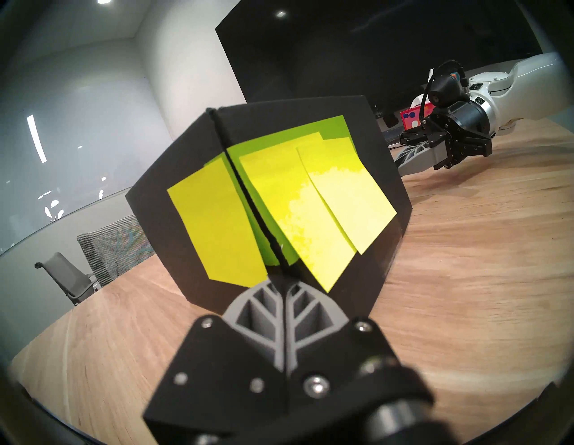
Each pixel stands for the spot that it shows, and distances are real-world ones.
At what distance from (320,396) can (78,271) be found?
1.90 m

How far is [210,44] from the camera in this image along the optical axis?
153.7 centimetres

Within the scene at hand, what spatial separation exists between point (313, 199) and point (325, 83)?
123.1cm

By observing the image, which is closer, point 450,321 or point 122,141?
point 450,321

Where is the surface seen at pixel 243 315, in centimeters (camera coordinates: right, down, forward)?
(-1.7, 3.8, 8.6)

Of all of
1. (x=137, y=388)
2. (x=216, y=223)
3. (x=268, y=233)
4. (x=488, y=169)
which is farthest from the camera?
(x=488, y=169)

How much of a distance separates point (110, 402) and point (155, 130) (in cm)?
281.0

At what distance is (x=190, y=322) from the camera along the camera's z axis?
0.747 ft

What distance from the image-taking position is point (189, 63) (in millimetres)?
1762

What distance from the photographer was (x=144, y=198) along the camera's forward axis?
18.8 centimetres

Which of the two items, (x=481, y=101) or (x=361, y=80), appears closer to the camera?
(x=481, y=101)

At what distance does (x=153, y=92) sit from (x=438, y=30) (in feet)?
9.11

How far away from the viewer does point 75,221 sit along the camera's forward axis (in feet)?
5.58

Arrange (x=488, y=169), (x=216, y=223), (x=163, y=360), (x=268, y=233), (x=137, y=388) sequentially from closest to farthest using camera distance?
(x=268, y=233) < (x=216, y=223) < (x=137, y=388) < (x=163, y=360) < (x=488, y=169)

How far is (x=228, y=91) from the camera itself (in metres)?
1.66

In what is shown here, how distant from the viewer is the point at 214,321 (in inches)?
2.98

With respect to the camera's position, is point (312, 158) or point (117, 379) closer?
point (312, 158)

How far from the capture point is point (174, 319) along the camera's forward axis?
247 millimetres

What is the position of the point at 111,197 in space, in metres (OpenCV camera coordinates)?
(-1.733, -0.231, 1.953)

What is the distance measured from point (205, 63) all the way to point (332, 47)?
121.0cm

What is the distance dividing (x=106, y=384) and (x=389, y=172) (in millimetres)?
363

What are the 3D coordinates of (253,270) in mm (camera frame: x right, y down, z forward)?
(-19, 29, 125)

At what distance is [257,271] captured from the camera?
124 millimetres
